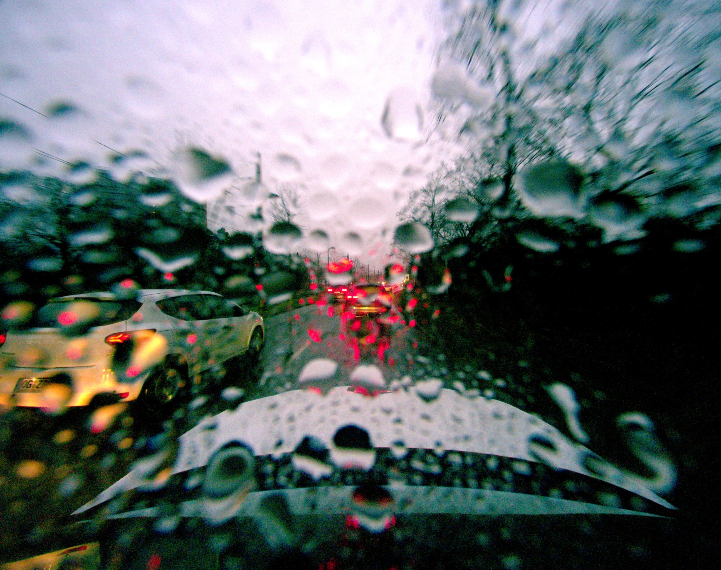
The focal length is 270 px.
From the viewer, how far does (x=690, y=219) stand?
9.10 m

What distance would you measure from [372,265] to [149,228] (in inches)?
731

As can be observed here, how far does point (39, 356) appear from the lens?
238cm

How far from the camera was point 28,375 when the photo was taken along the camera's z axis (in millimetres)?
2336

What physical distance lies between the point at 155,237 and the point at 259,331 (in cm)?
1981

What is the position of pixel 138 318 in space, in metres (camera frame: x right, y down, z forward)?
(-2.56, 0.39, 3.04)

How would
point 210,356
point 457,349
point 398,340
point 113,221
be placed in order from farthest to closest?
point 113,221, point 398,340, point 457,349, point 210,356

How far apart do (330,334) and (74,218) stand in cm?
2569

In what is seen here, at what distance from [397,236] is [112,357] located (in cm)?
2739

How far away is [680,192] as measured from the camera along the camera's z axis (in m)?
8.18

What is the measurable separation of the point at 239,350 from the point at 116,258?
4240 cm

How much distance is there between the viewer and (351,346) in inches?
392

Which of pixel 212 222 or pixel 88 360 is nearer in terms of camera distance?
pixel 88 360

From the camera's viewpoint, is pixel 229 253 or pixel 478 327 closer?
pixel 478 327

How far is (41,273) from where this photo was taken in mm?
25886

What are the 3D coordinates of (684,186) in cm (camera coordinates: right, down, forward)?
(956, -287, 807)

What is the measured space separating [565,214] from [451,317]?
5.54 meters

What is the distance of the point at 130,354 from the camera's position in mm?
2883

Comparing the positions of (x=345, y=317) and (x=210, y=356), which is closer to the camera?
(x=210, y=356)

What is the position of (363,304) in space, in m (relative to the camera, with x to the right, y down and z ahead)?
(-0.07, 0.80, 10.14)

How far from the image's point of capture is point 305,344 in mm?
6887

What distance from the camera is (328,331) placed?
32.6ft

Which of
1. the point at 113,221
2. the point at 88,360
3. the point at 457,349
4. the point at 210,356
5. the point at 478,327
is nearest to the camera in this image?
the point at 88,360
